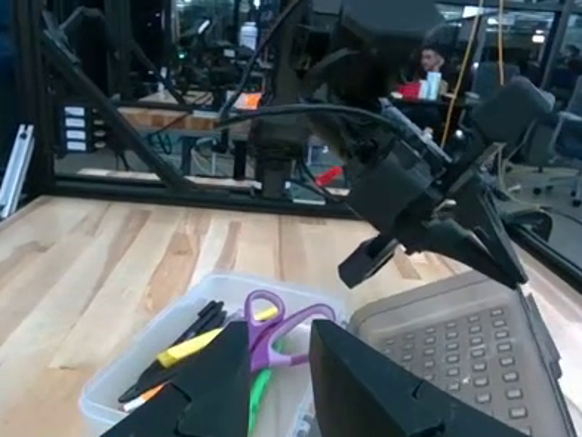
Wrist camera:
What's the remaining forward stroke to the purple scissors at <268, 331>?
9.8 inches
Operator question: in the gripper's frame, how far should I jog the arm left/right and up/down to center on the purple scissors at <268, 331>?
right by 0.2 inches, then down by 5.0 inches
